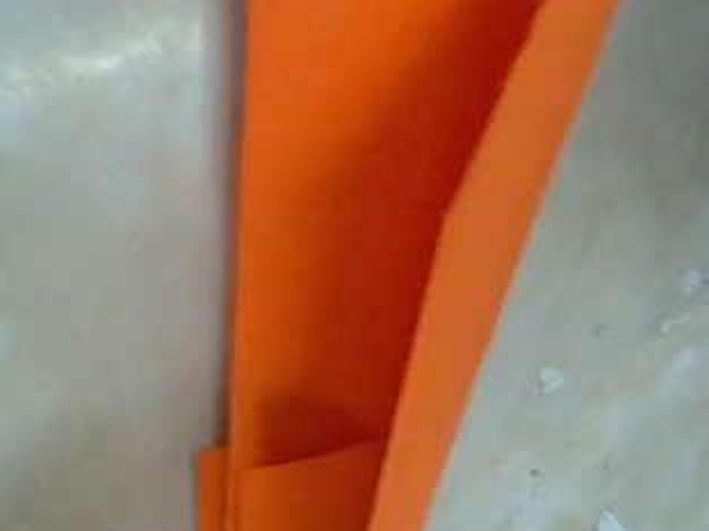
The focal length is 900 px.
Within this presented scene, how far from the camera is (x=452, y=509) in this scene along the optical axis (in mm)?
158

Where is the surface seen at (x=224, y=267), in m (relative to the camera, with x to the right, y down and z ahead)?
(-0.018, 0.000, 0.122)

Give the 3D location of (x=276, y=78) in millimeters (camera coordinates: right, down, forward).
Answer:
(-11, -26, 122)

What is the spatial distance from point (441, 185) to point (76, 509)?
72 millimetres

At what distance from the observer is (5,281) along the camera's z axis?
0.337 feet

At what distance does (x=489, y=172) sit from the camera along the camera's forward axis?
14.5cm

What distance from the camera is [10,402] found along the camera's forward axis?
0.10 metres

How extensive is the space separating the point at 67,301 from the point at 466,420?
0.250 feet

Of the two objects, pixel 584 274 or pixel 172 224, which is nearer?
pixel 172 224

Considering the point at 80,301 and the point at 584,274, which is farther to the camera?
the point at 584,274

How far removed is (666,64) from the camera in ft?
0.60

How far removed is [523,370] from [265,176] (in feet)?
0.22

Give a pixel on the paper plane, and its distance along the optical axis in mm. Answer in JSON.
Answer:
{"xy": [404, 160], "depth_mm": 137}

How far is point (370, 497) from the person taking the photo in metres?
0.14

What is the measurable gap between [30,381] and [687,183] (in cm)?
14.2

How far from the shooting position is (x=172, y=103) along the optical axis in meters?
0.11

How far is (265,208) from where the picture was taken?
124 millimetres

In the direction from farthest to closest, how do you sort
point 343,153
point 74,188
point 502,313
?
point 502,313 > point 343,153 > point 74,188
